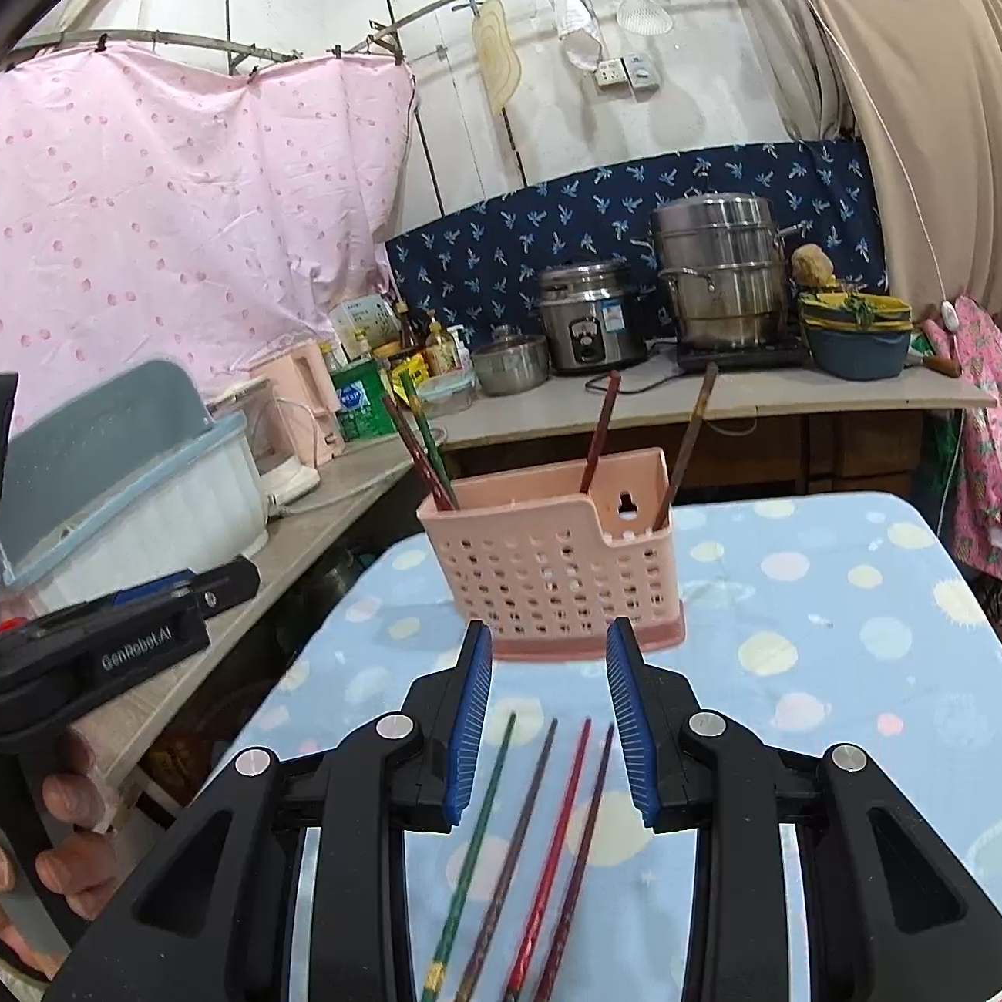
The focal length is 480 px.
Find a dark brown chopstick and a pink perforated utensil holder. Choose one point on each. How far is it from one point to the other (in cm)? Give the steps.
Dark brown chopstick: at (709, 374), depth ≈ 32.1 cm
Pink perforated utensil holder: at (538, 558), depth ≈ 34.4 cm
Difference in the image plane ≈ 18.1 cm
Depth difference = 34.4 - 32.1 = 2.3 cm
Distance = √(difference in the image plane² + depth difference²) = √(18.1² + 2.3²) = 18.2 cm
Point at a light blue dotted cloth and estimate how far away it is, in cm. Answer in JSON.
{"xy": [834, 624], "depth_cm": 33.0}
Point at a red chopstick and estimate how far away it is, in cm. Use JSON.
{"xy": [546, 875], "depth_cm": 22.2}
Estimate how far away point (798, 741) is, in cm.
25.7
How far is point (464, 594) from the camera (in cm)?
38.2
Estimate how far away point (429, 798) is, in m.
0.064
